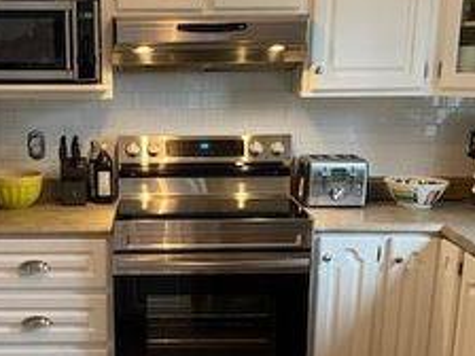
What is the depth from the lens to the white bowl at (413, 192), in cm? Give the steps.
Opposite edges: (385, 183), (449, 184)
Real span parallel to the image plane ≈ 27.3 cm
Span in the image = √((449 − 385)² + (184 − 183)²) = 64 px
Focal length ≈ 750 px
Depth = focal length × real span / span in the image = 750 × 27.3 / 64 = 319.9 cm
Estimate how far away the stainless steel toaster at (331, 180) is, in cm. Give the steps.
Opposite edges: (293, 177), (369, 177)
Real span parallel to the image plane ≈ 31.9 cm
Span in the image = 369 − 293 = 76 px
Depth = focal length × real span / span in the image = 750 × 31.9 / 76 = 314.8 cm
